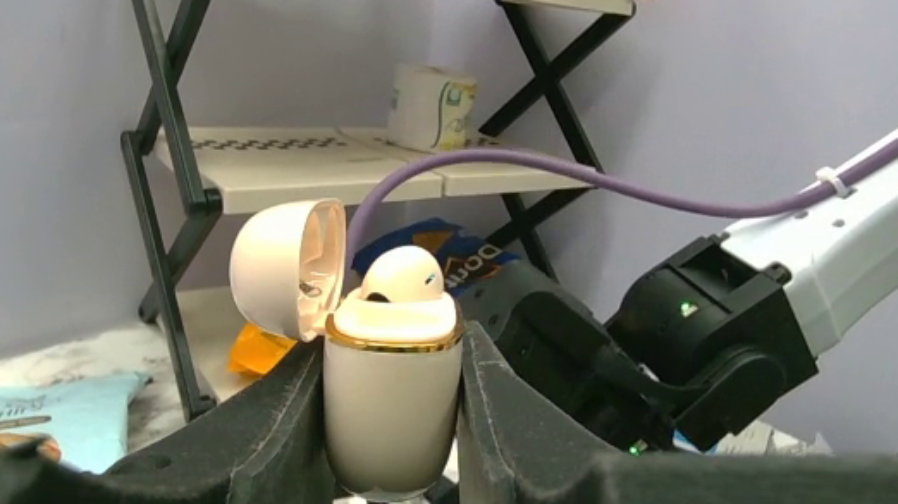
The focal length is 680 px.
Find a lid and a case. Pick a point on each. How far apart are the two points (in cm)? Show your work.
Lid: at (286, 270), depth ≈ 12.2 cm
Case: at (389, 425), depth ≈ 8.9 cm
Offset across the image ≈ 2.8 cm
Depth offset = 12.2 - 8.9 = 3.3 cm
Distance = √(offset across the image² + depth offset²) = √(2.8² + 3.3²) = 4.3 cm
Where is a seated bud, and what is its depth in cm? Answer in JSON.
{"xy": [399, 276], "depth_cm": 13.0}
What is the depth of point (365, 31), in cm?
89.7
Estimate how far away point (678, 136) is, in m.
0.831
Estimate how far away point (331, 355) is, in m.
0.113
